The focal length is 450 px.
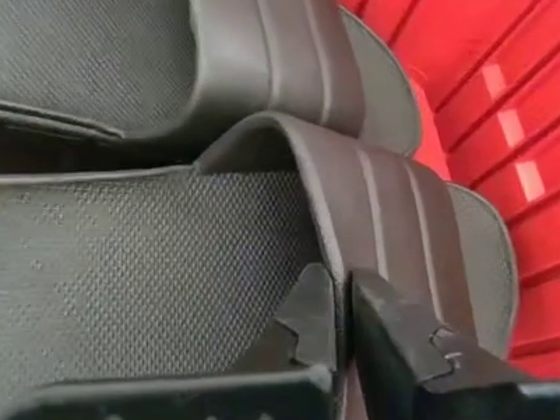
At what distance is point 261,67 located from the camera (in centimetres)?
13.9

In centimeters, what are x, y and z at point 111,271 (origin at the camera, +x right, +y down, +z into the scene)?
(-4.5, 1.6, 12.2)

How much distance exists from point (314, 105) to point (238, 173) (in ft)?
0.123

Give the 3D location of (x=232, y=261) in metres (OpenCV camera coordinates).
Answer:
(-0.014, 0.015, 0.134)

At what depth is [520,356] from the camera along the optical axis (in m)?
0.230

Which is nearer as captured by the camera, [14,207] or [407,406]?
[407,406]

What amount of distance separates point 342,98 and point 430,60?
0.466 feet

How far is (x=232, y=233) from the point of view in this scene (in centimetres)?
13.6

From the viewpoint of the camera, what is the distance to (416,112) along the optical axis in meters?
0.225

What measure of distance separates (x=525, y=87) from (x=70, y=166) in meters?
0.211

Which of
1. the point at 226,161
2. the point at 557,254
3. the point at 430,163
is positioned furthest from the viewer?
the point at 430,163

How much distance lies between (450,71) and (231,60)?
18.8cm

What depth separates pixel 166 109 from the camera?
0.147 metres

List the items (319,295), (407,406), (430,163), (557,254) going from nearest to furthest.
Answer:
1. (407,406)
2. (319,295)
3. (557,254)
4. (430,163)

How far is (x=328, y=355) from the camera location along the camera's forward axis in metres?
0.065

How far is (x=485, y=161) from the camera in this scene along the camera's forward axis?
251 millimetres

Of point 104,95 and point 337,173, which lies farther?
point 104,95

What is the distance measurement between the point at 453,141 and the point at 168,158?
0.193 metres

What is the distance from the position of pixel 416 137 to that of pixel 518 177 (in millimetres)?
60

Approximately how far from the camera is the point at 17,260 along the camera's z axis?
11.6 cm

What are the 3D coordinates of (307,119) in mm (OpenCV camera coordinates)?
(10, -31, 154)

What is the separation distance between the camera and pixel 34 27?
0.449 ft

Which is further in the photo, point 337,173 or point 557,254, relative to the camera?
point 557,254
